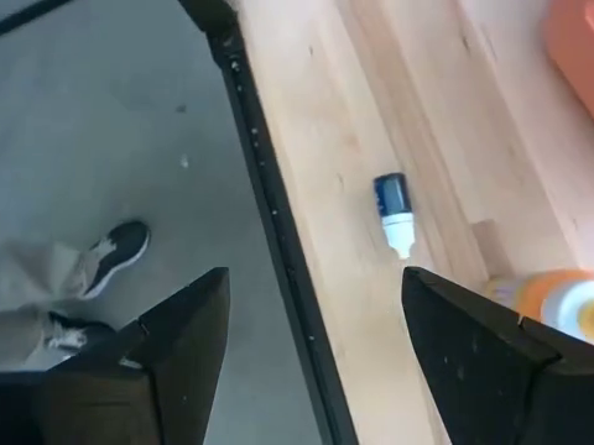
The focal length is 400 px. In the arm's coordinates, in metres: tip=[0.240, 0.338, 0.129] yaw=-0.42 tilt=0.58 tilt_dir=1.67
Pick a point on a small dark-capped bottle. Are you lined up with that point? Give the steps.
Small dark-capped bottle: pixel (392, 211)
Where the gripper would land: (376, 283)
Error right in the picture ~ 0.012 m
Error up in the picture ~ 0.039 m
Picture right, in the arm's axes = (cos(yaw), sin(yaw)) = (cos(-0.42), sin(-0.42)) = (0.913, -0.408)
Picture up, in the arm's axes = (-sin(yaw), cos(yaw)) = (0.408, 0.913)
Move = error right * picture right + error up * picture up = 0.012 * (0.913, -0.408) + 0.039 * (0.408, 0.913) = (0.027, 0.031) m
Target = tip + move = (0.240, 0.338) + (0.027, 0.031) = (0.267, 0.369) m
Length of the move = sqrt(0.027**2 + 0.031**2) = 0.041 m
Lined up (within 0.02 m)? 0.041 >= 0.02, so no
